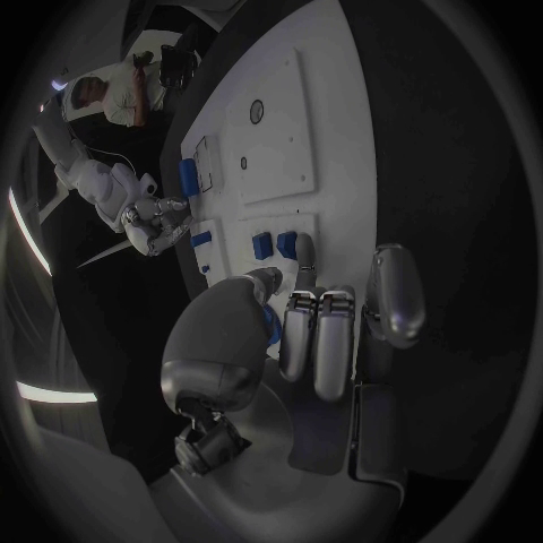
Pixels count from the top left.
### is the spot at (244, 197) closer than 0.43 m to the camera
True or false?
True.

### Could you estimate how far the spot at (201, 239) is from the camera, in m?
0.270

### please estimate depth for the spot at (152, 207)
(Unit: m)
0.236

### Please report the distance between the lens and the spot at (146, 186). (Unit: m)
0.239

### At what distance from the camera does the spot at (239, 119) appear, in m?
0.159

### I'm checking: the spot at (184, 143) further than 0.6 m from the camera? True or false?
False.

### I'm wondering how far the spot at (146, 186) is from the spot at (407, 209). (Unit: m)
0.415

